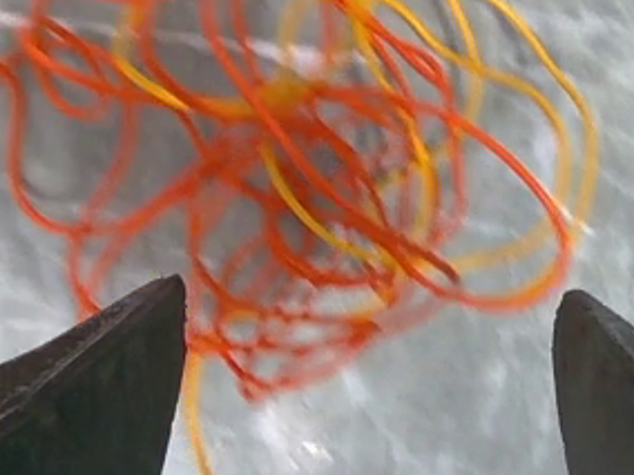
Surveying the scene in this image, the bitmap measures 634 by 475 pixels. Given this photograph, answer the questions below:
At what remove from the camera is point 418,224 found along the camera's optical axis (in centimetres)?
22.1

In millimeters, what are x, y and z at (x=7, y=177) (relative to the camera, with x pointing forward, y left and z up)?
(197, 67, 13)

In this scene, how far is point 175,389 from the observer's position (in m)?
0.15

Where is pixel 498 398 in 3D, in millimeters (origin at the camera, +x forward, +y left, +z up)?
(238, -50, -44)

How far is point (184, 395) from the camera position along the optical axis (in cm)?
21.8

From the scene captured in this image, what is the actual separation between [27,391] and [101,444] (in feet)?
0.06

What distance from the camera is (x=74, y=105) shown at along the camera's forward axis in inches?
7.75

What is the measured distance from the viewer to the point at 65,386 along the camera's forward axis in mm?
103

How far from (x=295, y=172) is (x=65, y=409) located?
0.12 meters

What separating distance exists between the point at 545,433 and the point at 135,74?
0.484 ft

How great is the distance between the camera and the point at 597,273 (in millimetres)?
236

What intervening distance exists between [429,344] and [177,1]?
0.350ft

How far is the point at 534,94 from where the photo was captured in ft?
0.72

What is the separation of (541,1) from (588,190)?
0.05m

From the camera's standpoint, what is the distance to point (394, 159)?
21.5 centimetres

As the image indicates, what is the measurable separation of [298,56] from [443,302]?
0.07m

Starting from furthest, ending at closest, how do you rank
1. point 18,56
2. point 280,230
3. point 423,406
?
point 423,406, point 280,230, point 18,56

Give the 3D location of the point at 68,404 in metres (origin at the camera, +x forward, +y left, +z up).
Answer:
(0.103, 0.028, -0.019)

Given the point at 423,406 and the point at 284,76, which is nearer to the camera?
the point at 284,76

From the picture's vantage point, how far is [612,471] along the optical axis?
0.10 m

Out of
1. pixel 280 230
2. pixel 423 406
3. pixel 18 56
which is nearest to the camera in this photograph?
pixel 18 56

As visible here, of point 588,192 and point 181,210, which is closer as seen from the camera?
point 181,210
